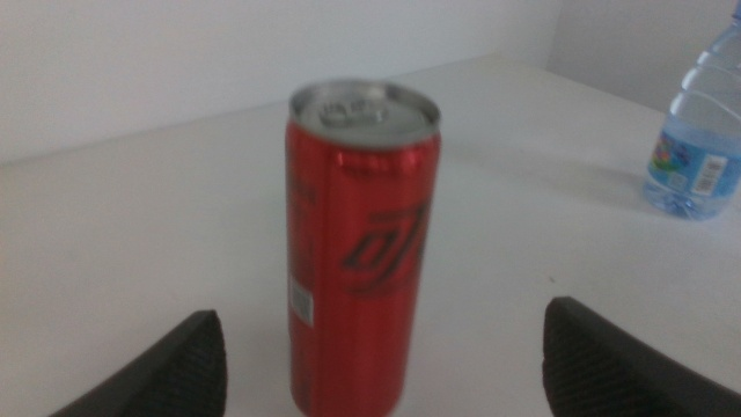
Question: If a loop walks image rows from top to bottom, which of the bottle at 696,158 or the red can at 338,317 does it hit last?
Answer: the red can

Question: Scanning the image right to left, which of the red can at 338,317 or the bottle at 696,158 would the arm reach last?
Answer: the red can

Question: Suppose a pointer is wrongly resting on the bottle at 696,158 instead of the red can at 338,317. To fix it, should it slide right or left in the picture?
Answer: left

